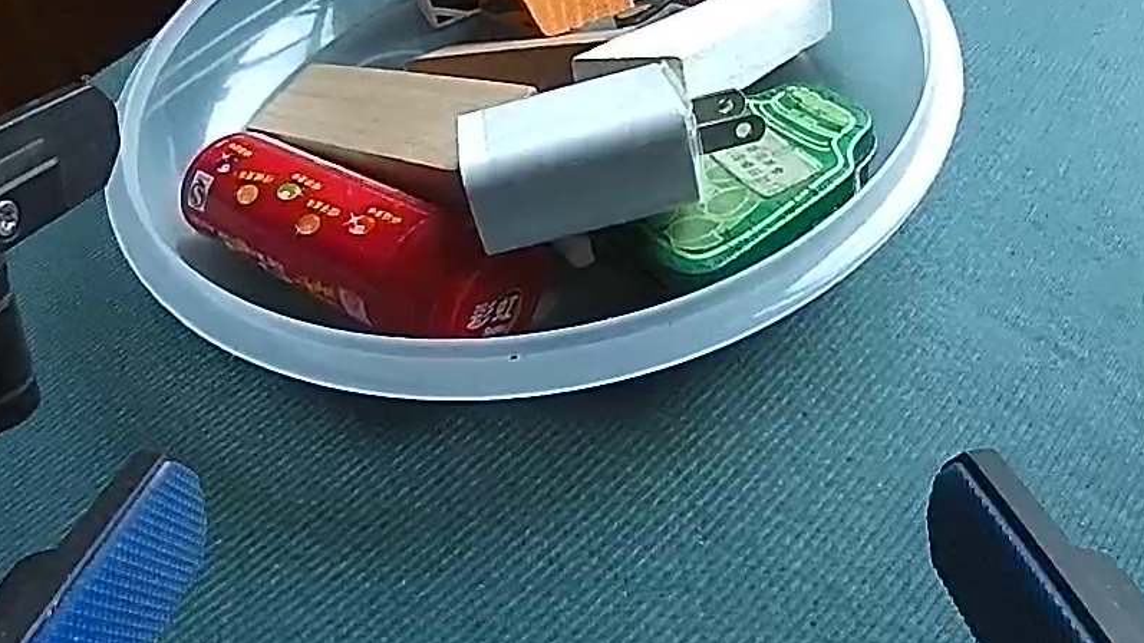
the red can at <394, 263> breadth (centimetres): 2.8
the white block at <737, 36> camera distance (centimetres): 21.0
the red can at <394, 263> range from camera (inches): 6.9
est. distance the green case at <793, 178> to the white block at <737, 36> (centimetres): 4.9
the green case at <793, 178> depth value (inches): 7.0
